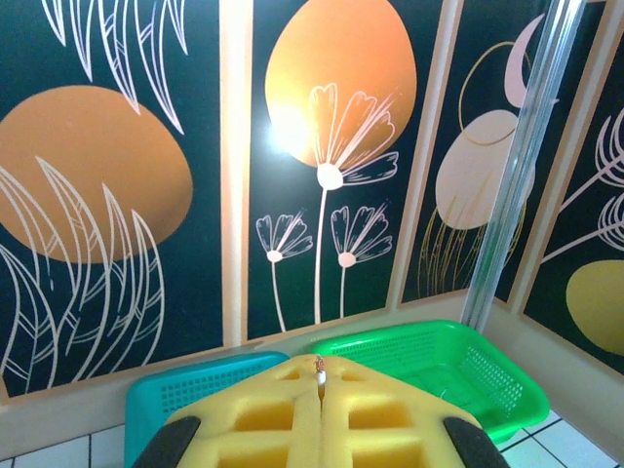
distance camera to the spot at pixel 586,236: 0.724 m
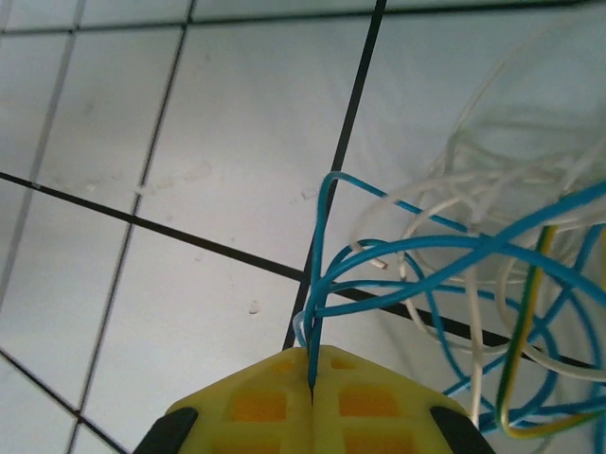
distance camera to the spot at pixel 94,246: 0.194 m
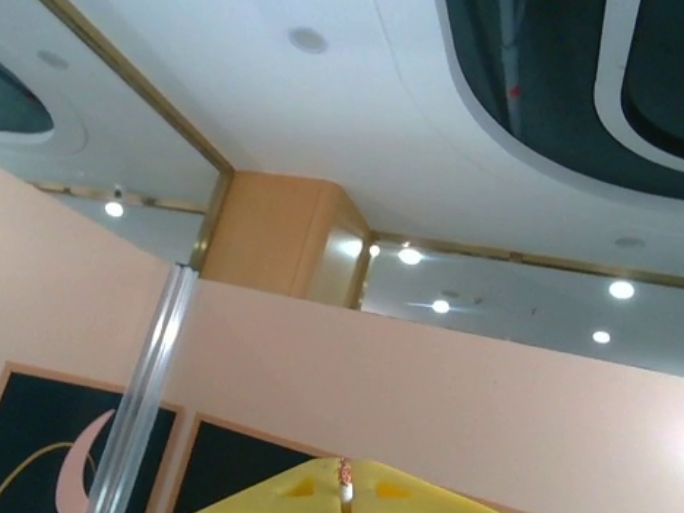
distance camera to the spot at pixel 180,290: 0.896 m
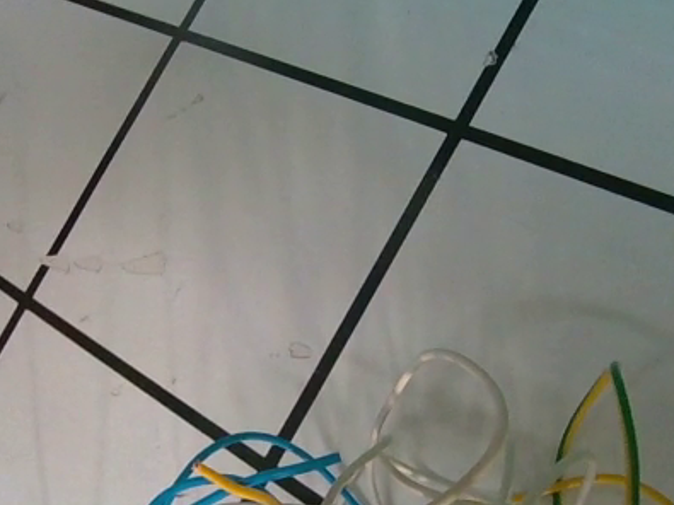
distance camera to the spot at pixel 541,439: 0.151 m
